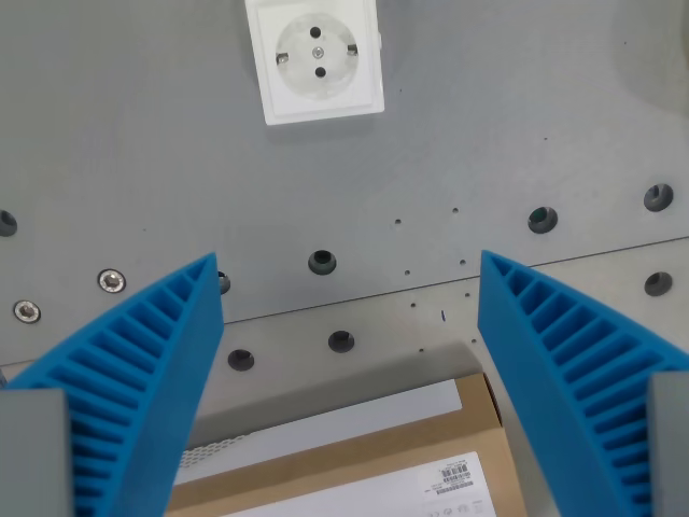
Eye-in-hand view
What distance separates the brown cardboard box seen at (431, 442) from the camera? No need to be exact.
About 0.40 metres.
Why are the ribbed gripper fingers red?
The ribbed gripper fingers are actually blue, not red.
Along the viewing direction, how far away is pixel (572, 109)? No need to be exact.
Somewhere near 0.38 metres.
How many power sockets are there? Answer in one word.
One
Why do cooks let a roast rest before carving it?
Resting helps the meat hold on to its juices, so less runs out when it is sliced.
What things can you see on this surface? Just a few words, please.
A power socket and a cardboard box
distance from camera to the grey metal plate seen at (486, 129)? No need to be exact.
The camera is 0.38 metres from the grey metal plate seen at (486, 129).
